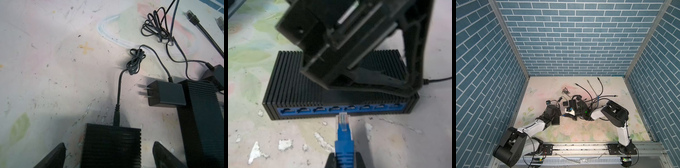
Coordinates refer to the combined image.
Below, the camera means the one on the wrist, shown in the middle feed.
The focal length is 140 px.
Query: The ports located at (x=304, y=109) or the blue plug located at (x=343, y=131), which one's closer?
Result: Should be the blue plug.
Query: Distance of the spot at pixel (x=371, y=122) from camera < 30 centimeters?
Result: Yes
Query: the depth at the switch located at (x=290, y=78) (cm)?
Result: 14.3 centimeters from the camera.
